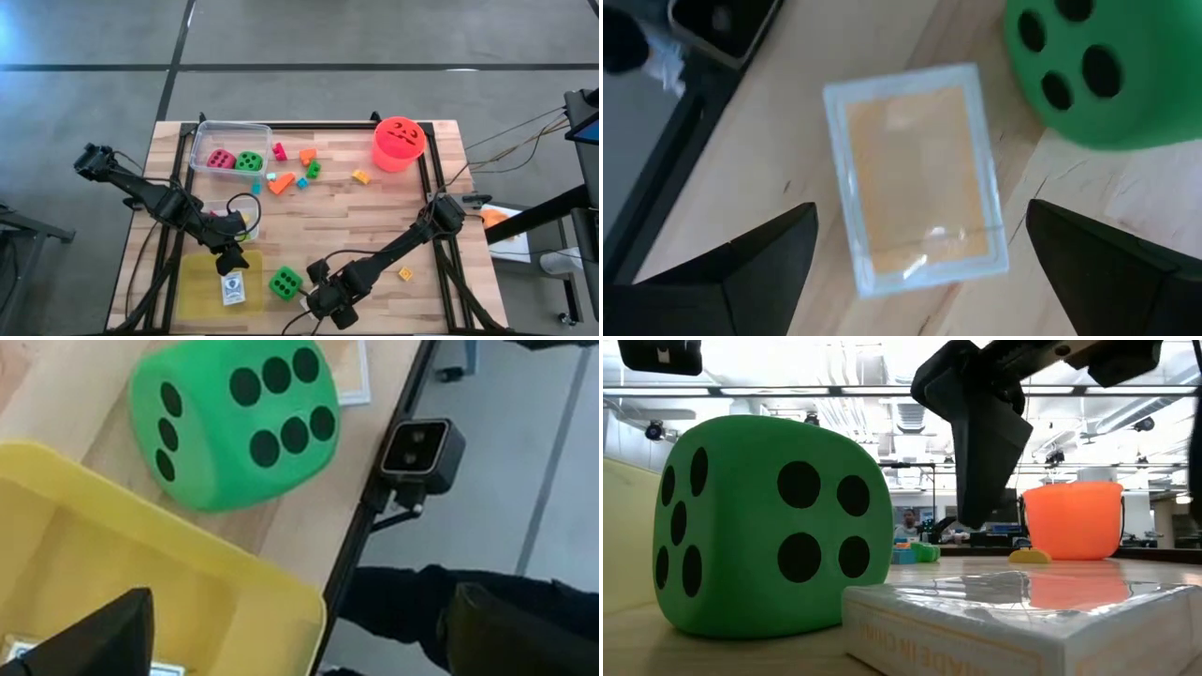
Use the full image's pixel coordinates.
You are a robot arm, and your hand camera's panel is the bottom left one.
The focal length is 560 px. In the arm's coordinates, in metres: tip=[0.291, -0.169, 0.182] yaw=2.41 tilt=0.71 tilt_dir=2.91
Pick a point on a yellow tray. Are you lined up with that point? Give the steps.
Yellow tray: pixel (38, 524)
Spot straight below the gripper: (28, 541)
Error right in the image ≈ 0.005 m
Error up in the image ≈ 0.008 m
Image right, in the arm's axes = (cos(yaw), sin(yaw)) = (cos(2.41), sin(2.41)) = (-0.744, 0.668)
Image up, in the arm's axes = (-sin(yaw), cos(yaw)) = (-0.668, -0.744)
Move = error right × image right + error up × image up = 0.005 × (-0.744, 0.668) + 0.008 × (-0.668, -0.744) = (-0.009, -0.003) m
Target = tip + move = (0.291, -0.169) + (-0.009, -0.003) = (0.282, -0.172) m
Distance to move = √((-0.009)² + (-0.003)²) = 0.009 m
Lined up (within 0.02 m)? 0.009 < 0.02, so yes
